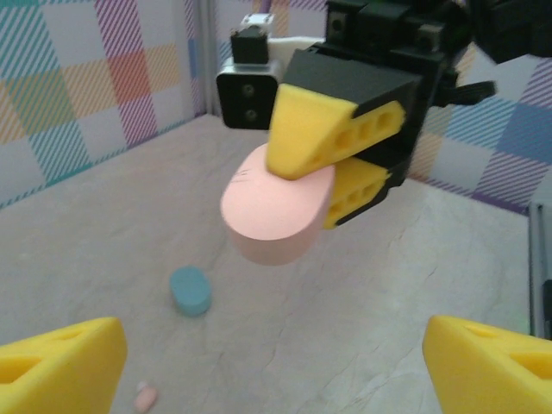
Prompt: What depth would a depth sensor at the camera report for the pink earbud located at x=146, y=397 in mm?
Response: 301

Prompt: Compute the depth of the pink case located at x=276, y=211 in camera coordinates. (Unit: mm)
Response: 129

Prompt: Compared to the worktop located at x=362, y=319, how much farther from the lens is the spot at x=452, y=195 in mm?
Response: 222

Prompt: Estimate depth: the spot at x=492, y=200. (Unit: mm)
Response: 641

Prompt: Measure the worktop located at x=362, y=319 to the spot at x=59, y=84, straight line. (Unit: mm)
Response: 590

